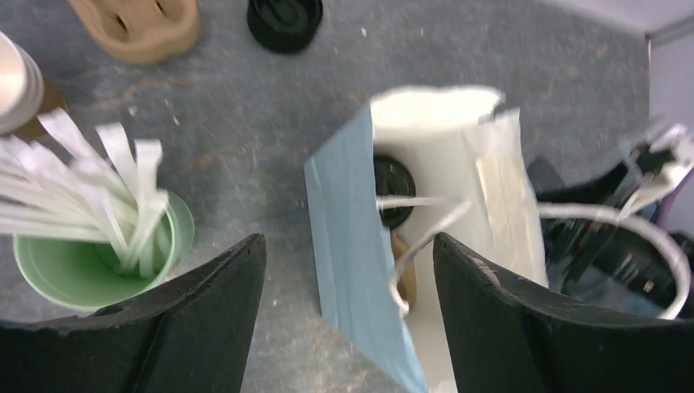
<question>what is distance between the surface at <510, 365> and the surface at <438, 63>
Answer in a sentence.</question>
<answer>The 3D distance between the surface at <510, 365> and the surface at <438, 63> comes to 55.0 centimeters.</answer>
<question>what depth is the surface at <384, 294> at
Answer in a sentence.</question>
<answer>The distance from the camera to the surface at <384, 294> is 25.0 centimeters.</answer>
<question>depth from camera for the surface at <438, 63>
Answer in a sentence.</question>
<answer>The camera is separated from the surface at <438, 63> by 55.7 centimeters.</answer>
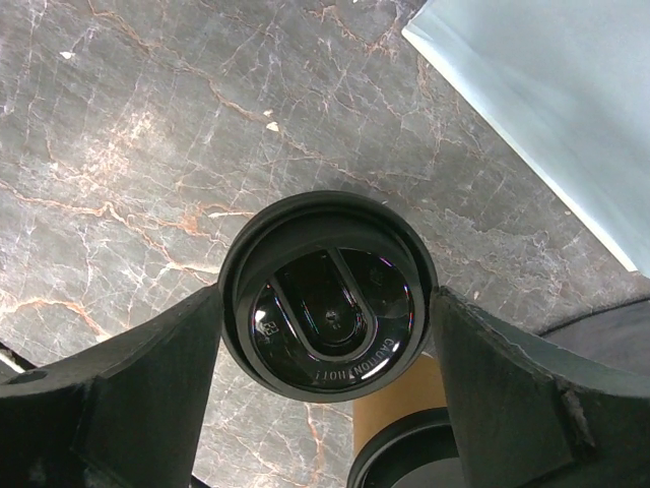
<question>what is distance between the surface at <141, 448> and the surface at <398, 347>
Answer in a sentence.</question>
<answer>The 3D distance between the surface at <141, 448> and the surface at <398, 347> comes to 10.3 centimeters.</answer>
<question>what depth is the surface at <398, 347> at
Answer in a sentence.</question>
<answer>The distance from the camera to the surface at <398, 347> is 16.7 centimeters.</answer>
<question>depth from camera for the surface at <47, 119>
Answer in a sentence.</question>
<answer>The camera is separated from the surface at <47, 119> by 23.5 centimeters.</answer>
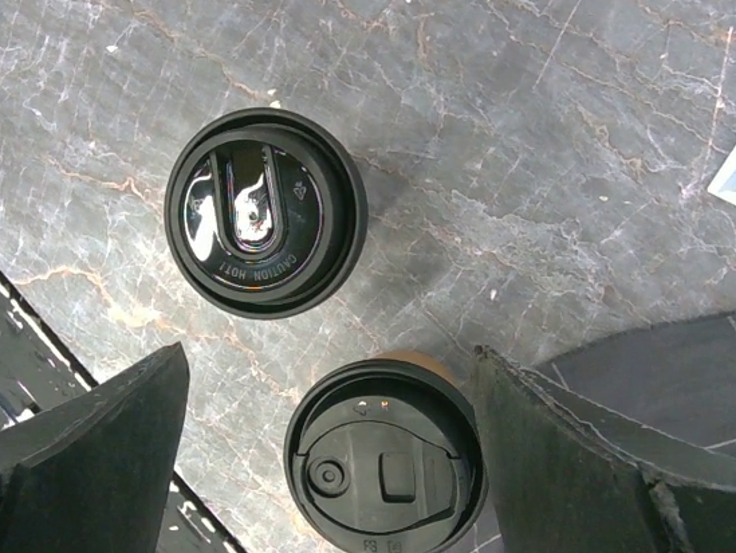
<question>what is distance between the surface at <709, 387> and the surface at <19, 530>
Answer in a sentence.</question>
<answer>The 3D distance between the surface at <709, 387> and the surface at <19, 530> comes to 31.8 centimeters.</answer>
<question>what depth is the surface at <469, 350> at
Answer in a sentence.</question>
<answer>The distance from the camera to the surface at <469, 350> is 32.9 centimeters.</answer>
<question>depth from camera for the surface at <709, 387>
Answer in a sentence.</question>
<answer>The camera is separated from the surface at <709, 387> by 30.0 centimeters.</answer>
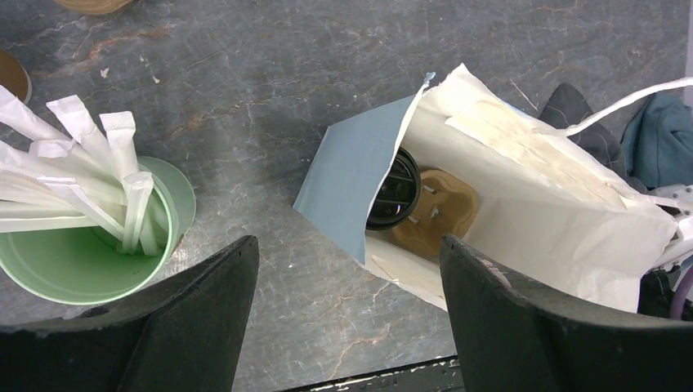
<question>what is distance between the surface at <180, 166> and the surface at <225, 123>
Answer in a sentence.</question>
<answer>The 3D distance between the surface at <180, 166> and the surface at <225, 123> comes to 6.8 centimeters.</answer>
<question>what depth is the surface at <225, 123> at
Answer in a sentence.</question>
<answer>The distance from the camera to the surface at <225, 123> is 40.1 centimeters.</answer>
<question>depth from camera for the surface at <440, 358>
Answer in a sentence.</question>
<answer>The camera is separated from the surface at <440, 358> by 52.0 centimeters.</answer>
